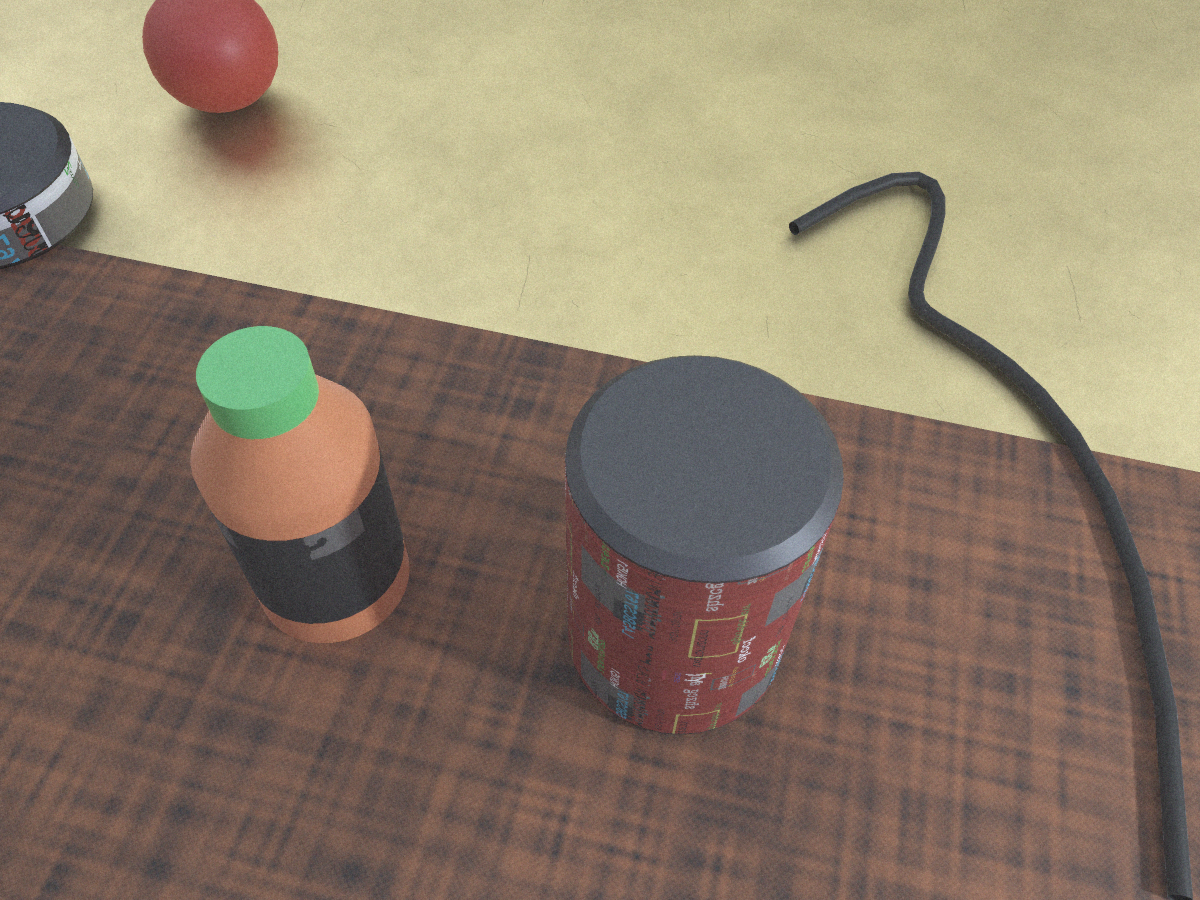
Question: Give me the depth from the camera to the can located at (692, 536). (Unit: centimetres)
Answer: Roughly 25.0 cm.

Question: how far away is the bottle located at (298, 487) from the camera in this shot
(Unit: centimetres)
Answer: Roughly 28.5 cm.

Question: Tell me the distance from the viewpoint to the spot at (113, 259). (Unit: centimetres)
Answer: Roughly 46.2 cm.

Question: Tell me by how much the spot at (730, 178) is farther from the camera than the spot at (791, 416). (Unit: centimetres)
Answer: Roughly 23.1 cm.

